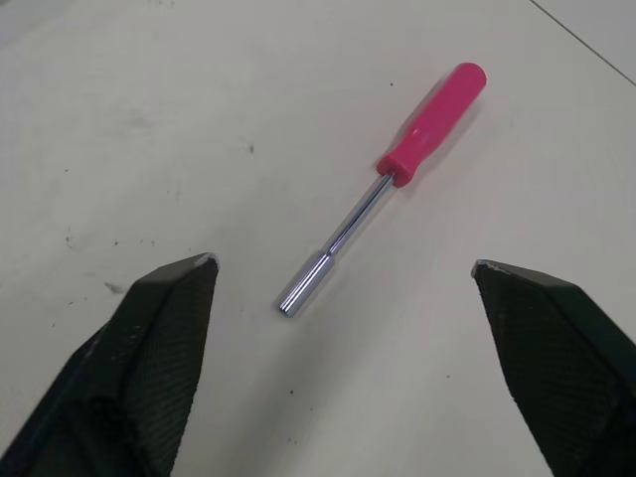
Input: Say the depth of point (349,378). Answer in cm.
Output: 17.5 cm.
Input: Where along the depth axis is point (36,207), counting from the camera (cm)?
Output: 16.0 cm.
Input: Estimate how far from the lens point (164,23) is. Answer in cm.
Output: 20.0 cm.
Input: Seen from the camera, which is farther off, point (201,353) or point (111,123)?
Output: Point (111,123).
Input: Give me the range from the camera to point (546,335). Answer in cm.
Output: 7.2 cm.
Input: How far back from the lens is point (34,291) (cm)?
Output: 15.1 cm.
